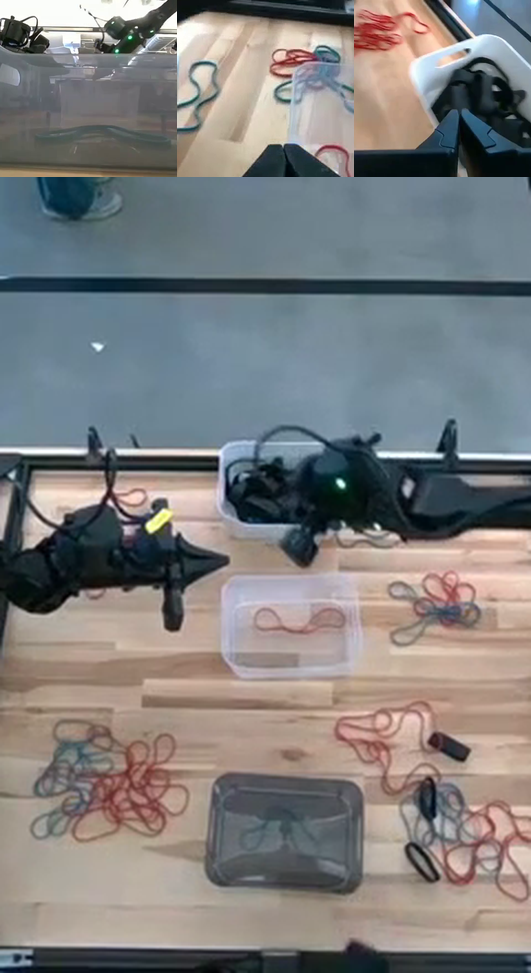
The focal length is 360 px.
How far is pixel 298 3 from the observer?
2.031ft

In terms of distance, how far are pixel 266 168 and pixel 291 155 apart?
1.2 centimetres

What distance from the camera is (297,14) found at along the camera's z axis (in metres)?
0.596

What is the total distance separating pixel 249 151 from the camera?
12.24 inches

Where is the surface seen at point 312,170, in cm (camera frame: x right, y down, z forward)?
(1.1, 2.0, 8.4)

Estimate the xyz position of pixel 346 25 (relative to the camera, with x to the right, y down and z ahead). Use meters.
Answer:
(0.132, -0.102, 0.585)

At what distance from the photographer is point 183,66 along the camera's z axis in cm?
44.1

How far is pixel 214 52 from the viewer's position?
480 millimetres

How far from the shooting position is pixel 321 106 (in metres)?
0.379

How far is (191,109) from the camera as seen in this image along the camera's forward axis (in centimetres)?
35.9

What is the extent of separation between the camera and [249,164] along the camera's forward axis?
296 millimetres

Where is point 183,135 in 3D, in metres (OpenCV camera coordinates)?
(-0.076, 0.043, 0.323)

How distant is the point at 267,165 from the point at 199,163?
218mm

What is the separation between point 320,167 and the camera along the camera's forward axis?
8.6 centimetres
